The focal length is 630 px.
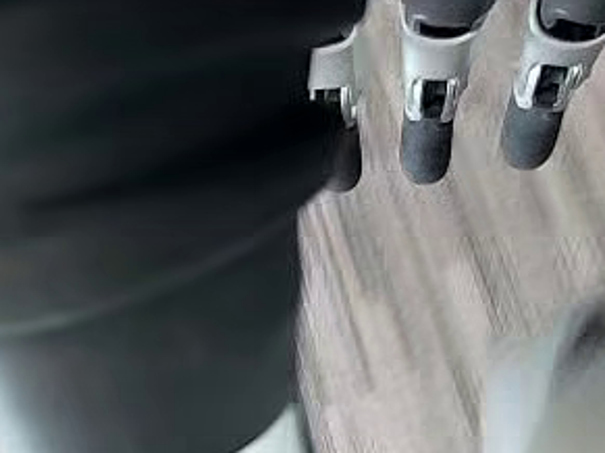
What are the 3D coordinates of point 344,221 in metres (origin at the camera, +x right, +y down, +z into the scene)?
(0.050, -0.006, 0.731)

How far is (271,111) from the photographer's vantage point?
0.06 metres

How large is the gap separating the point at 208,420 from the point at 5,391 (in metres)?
0.02

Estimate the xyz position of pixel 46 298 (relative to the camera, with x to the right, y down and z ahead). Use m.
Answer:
(-0.023, 0.007, 0.061)

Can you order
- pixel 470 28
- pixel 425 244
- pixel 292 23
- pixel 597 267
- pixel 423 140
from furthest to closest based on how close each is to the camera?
pixel 425 244 > pixel 597 267 > pixel 423 140 > pixel 470 28 > pixel 292 23

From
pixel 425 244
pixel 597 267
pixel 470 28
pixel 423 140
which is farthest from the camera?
pixel 425 244

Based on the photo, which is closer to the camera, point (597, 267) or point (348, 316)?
point (597, 267)

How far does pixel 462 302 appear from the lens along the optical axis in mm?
629

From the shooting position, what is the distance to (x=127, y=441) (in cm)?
7.1

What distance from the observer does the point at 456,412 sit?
624 millimetres

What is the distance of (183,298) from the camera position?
0.07 metres

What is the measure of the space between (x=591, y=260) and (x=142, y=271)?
560 millimetres

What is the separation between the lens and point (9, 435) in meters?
0.07

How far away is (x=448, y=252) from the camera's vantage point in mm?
644

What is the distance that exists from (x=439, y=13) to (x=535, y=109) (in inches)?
2.02

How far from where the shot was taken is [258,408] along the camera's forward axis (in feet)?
0.25

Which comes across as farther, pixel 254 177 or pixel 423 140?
pixel 423 140

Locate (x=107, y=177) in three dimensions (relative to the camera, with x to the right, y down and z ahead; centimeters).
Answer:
(-1.7, -0.4, 5.7)

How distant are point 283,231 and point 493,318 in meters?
0.57

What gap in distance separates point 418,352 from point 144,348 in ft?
2.03

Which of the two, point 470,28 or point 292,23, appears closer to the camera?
point 292,23

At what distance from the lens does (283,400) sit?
0.08m
